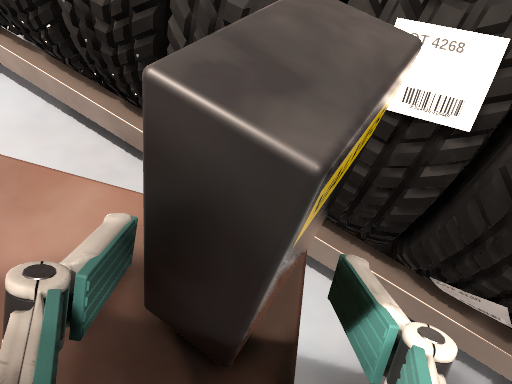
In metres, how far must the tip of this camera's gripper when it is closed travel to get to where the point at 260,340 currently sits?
0.041

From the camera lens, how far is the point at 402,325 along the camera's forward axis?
0.134m

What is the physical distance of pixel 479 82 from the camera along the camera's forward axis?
0.333 meters

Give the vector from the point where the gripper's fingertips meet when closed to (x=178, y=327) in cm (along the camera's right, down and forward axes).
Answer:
(-2.6, 2.6, 0.4)

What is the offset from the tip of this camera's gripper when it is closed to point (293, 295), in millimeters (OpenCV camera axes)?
(28, 20, 36)

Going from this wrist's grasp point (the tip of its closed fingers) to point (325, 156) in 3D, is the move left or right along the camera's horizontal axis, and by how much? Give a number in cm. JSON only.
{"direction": "right", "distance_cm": 2.3}

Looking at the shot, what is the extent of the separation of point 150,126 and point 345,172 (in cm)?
7.3

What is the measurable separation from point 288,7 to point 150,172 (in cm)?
7.1

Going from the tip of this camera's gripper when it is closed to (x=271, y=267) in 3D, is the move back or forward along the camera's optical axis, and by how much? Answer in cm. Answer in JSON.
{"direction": "back", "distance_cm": 6.1}

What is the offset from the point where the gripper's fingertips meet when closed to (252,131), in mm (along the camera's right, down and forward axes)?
(8, -48, -86)

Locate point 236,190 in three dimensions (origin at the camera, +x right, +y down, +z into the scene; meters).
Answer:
(-0.005, 0.000, 0.096)

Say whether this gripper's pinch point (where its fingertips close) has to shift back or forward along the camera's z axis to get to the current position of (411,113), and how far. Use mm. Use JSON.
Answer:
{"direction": "forward", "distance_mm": 198}

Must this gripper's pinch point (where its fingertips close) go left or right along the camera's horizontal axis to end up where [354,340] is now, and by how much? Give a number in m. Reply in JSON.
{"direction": "right", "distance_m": 0.047}

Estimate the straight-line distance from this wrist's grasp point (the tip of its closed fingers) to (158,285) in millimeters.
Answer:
34

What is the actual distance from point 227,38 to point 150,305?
0.124 metres

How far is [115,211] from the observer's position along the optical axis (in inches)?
8.51

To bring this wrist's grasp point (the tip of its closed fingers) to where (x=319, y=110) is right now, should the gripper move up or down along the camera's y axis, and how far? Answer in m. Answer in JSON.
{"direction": "up", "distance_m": 0.055}

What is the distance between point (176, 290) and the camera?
0.150 metres

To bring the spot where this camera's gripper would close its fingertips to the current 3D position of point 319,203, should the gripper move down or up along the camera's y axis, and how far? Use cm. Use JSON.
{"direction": "up", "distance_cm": 3.2}

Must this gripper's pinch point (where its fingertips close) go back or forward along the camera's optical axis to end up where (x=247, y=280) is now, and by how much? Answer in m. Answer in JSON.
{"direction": "back", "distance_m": 0.051}
